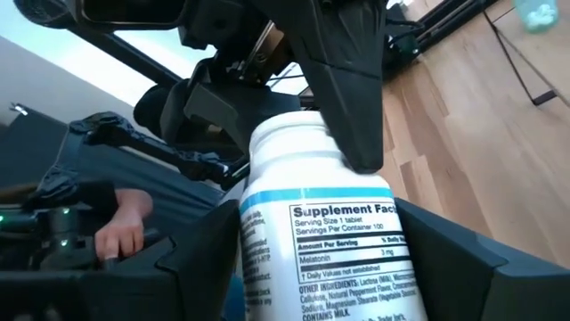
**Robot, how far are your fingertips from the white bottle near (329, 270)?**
The white bottle near (329, 270) is 3.7 centimetres away.

